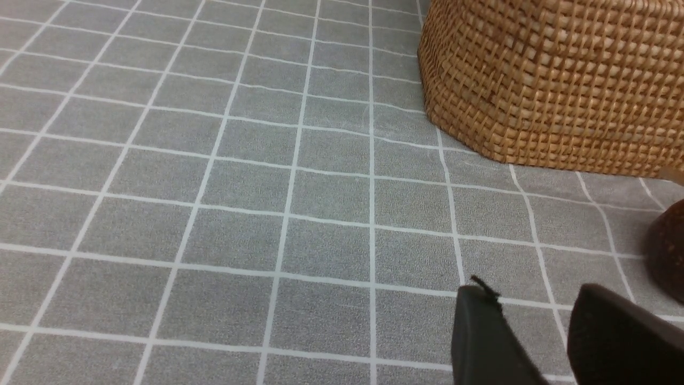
How far into the scene is the basket located at [550, 80], counting from the camera, in centimetres? Format: JSON -> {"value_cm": 27.9}
From the camera, how far is the surface at [442, 230], in centimetres? Format: JSON -> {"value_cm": 27.1}
Ranking the surface at [609, 336] and the surface at [207, 228] by distance from the camera, which comes out farther? Format: JSON -> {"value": "surface at [207, 228]"}
Quick check: how far is the basket located at [550, 80] from the surface at [503, 329], in centimetres? Format: JSON -> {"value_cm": 22.7}
Estimate the distance from the camera to the surface at [503, 329]. Use centimetres. Format: JSON -> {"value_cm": 9.2}
how far away is the surface at [361, 62] from the camera in this shot
Use centimetres. Format: JSON -> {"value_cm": 38.8}
